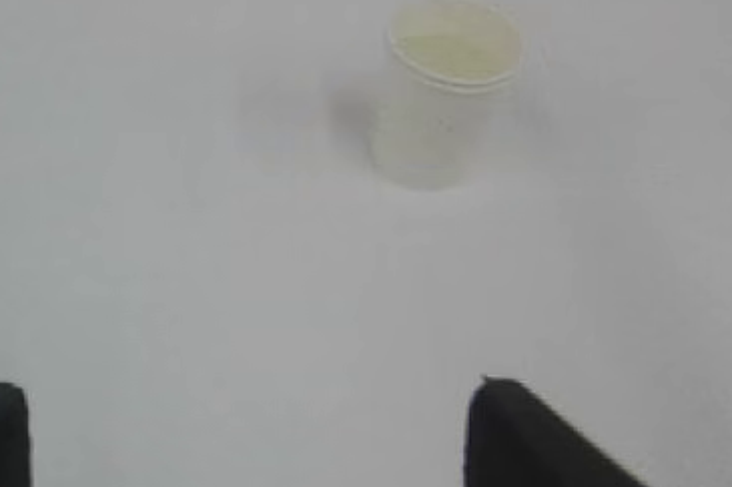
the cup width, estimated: 2.3 in
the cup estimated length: 4.0 in
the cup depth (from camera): 20.0 in
